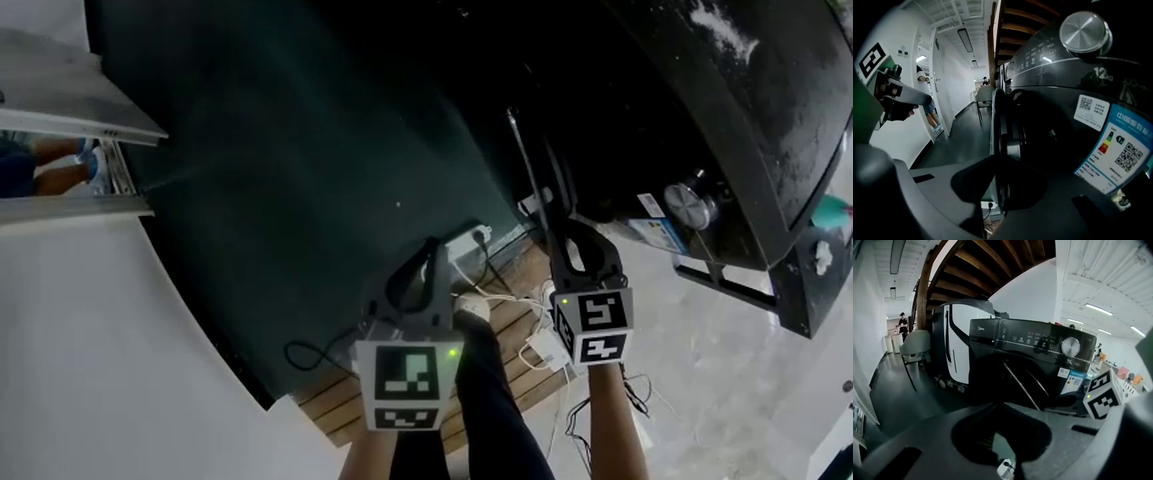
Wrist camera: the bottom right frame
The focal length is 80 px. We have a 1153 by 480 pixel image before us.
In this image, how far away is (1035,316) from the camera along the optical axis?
1.483m

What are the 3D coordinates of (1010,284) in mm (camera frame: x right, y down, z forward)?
(179, -1615, 1406)

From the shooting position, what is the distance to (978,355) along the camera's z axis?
1.471 feet

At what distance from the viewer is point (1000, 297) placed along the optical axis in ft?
5.217

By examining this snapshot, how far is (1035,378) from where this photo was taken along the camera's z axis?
319mm

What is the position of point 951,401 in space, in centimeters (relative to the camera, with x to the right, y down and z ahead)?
(-61.1, 49.2, 82.3)

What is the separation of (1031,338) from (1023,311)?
1.573 meters

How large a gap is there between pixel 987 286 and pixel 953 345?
160.5cm

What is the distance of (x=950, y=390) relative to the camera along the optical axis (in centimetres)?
95.1

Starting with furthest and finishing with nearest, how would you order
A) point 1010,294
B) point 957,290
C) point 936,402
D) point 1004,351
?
point 1010,294
point 957,290
point 936,402
point 1004,351

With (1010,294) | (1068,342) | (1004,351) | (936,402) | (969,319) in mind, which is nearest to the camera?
(1068,342)

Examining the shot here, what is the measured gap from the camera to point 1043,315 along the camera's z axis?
1.421 metres

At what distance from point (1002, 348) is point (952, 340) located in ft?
1.883

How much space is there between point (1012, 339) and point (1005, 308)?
1.682 m

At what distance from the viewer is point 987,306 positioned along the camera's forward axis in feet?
2.325

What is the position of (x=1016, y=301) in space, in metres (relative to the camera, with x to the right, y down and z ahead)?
(0.281, -1.218, 1.506)

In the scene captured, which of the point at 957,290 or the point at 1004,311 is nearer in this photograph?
the point at 957,290

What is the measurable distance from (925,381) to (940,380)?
41.7 centimetres

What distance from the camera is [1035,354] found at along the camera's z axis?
295mm

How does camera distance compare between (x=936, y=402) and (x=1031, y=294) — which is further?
(x=1031, y=294)

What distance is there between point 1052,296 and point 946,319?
70.52 inches

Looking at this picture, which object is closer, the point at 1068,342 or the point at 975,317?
the point at 1068,342

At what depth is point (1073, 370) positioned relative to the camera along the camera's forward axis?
0.807 ft
